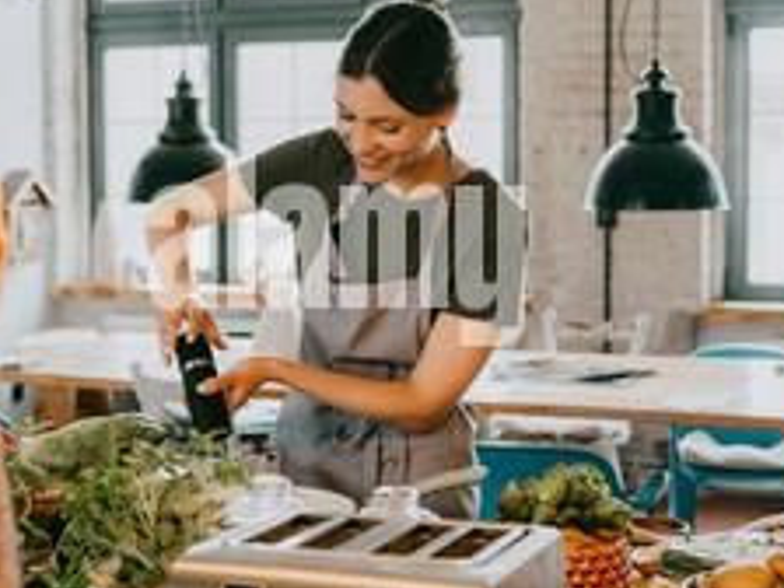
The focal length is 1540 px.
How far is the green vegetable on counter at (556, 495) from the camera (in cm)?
199.1
